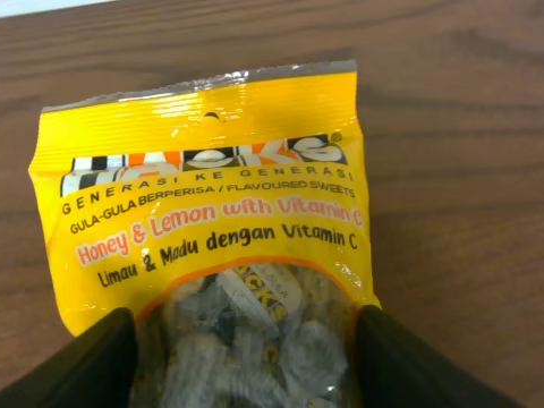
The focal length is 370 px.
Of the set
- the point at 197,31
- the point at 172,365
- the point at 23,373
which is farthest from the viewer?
the point at 197,31

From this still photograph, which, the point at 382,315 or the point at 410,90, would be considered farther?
the point at 410,90

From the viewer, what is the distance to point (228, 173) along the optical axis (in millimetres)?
111

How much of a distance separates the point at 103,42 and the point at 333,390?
0.602ft

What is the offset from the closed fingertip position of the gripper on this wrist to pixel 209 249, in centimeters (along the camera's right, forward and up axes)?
(-0.8, 0.1, 2.2)

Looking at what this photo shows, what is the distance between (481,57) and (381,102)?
0.192 feet

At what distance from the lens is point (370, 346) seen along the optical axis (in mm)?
84

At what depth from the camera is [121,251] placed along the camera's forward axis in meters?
0.097

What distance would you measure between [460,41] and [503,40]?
0.81 inches

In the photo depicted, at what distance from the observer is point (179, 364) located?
3.34 inches

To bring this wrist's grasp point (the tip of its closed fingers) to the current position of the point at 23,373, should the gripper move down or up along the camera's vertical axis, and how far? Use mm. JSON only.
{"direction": "down", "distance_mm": 19}

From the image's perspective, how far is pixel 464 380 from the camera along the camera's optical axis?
0.066 meters

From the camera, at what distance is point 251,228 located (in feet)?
0.324

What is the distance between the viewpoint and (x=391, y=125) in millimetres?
159

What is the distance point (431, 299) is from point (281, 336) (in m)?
0.062

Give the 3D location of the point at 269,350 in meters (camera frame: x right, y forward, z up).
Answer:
(-0.001, 0.086, -0.034)

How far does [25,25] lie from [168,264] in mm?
175

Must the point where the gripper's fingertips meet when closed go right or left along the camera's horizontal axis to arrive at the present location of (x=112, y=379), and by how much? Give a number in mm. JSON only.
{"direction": "left", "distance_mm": 27}

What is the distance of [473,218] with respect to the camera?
0.461ft

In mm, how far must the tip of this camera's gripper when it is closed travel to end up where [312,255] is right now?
29

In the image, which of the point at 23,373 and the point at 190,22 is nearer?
the point at 23,373

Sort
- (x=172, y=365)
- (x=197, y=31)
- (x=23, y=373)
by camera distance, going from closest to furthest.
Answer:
(x=172, y=365) < (x=23, y=373) < (x=197, y=31)

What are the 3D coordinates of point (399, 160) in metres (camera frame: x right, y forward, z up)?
(0.050, 0.151, 0.017)

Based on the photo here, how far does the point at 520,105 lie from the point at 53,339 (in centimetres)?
20.4

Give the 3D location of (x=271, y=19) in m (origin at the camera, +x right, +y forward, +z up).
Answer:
(-0.001, 0.189, 0.095)

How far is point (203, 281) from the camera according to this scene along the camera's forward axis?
9.3cm

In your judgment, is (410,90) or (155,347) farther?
(410,90)
